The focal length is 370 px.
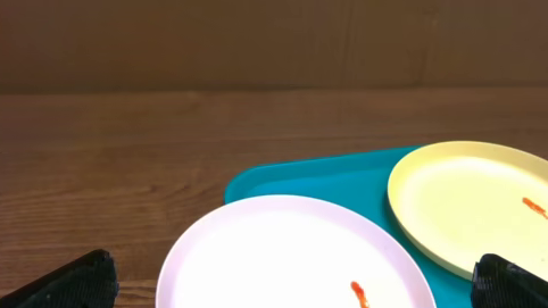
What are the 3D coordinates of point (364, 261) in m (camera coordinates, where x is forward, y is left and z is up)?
(0.289, -0.071, -0.085)

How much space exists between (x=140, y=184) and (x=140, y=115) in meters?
0.167

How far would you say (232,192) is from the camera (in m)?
0.362

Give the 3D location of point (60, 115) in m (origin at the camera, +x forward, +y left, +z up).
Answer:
(0.531, 0.298, 0.055)

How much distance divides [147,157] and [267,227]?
20.2cm

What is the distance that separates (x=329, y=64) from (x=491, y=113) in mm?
265

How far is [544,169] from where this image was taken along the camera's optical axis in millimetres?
358

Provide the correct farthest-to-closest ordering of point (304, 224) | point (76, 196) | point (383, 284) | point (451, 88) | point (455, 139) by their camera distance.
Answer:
point (451, 88), point (455, 139), point (76, 196), point (304, 224), point (383, 284)

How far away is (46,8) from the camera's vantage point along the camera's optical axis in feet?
1.761

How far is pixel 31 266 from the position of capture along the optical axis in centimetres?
30.6

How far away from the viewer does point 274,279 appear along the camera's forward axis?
0.278 metres

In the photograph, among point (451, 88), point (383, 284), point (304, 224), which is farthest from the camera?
point (451, 88)

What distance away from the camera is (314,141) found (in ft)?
1.547

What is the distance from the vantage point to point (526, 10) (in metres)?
0.572

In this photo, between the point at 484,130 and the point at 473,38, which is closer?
the point at 484,130

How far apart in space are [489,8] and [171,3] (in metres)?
0.500

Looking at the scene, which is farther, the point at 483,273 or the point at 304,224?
the point at 304,224

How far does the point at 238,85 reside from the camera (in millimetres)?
616

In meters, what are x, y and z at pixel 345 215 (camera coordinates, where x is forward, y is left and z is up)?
(0.315, -0.061, -0.052)

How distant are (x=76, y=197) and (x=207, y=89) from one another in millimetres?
292

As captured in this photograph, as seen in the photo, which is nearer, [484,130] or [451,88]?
[484,130]

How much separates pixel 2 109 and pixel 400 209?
0.561 metres

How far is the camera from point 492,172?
1.243ft
